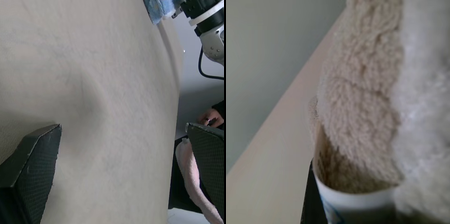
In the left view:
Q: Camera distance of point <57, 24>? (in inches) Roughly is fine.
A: Point <57, 24> sits about 5 inches away.
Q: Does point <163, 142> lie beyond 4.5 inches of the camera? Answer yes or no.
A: Yes.
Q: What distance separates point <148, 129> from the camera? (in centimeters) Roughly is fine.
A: About 21 centimeters from the camera.
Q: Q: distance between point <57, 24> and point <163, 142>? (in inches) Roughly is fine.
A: Roughly 8 inches in a straight line.
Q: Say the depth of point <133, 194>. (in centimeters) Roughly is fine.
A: I'd estimate 15 centimeters.
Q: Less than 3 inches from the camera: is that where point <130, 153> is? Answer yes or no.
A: No.
